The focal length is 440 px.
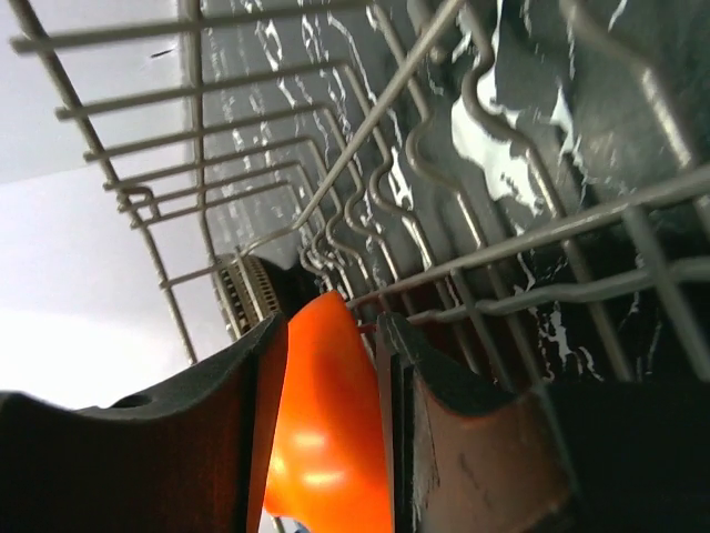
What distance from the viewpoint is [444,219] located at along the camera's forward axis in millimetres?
146

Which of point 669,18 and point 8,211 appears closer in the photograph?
point 669,18

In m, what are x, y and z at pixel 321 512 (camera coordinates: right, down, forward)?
(-0.012, 0.083, 0.149)

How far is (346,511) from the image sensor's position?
0.14 m

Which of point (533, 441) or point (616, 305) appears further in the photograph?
point (616, 305)

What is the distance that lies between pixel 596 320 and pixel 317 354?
0.10 m

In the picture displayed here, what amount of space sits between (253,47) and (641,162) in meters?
0.25

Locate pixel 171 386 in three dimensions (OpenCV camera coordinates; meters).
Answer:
(-0.035, 0.022, 0.082)

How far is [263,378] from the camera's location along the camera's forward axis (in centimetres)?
10.8

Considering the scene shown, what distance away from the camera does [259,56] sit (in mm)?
261

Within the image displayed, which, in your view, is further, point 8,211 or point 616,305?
point 8,211

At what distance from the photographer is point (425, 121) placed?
136 mm

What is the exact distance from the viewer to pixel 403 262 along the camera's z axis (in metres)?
0.18

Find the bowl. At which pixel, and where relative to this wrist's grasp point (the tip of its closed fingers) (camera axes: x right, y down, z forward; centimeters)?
[322, 421], offset (-0.3, 3.5, 0.1)

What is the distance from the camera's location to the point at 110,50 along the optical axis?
51.1 centimetres

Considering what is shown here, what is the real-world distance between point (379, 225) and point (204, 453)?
13.9cm

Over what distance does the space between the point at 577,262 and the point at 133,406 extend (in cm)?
9.6

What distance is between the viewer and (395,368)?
0.328 feet
